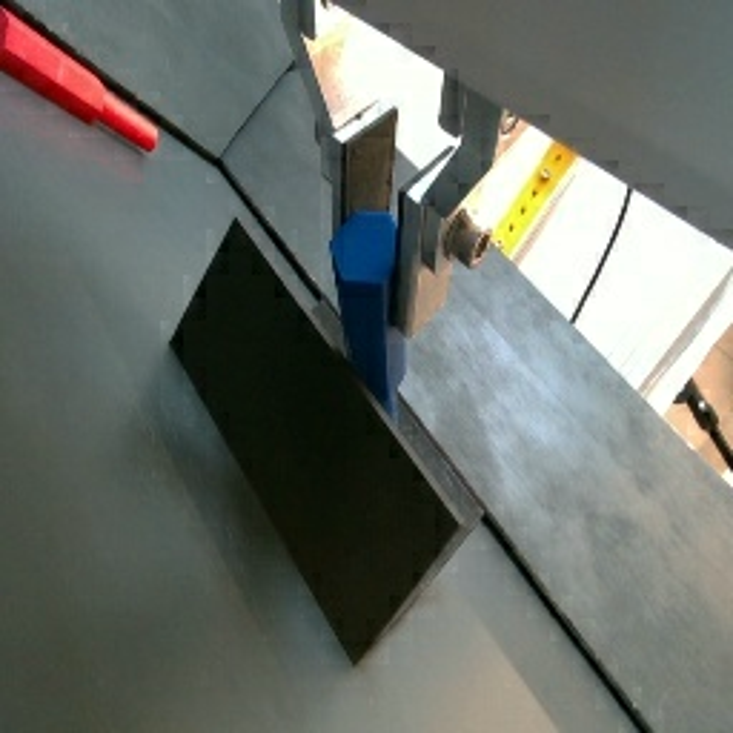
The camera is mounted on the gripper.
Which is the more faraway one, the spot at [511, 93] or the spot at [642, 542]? the spot at [642, 542]
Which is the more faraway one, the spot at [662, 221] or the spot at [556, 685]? the spot at [662, 221]
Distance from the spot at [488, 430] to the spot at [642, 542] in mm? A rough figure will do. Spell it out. one hundred thirty-five millimetres
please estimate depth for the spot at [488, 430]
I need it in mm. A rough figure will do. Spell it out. three hundred eighty-one millimetres
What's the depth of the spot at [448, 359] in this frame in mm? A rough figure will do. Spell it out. four hundred ten millimetres
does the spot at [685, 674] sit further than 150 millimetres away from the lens yes
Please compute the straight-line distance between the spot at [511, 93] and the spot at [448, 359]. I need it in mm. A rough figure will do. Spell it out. three hundred forty-seven millimetres
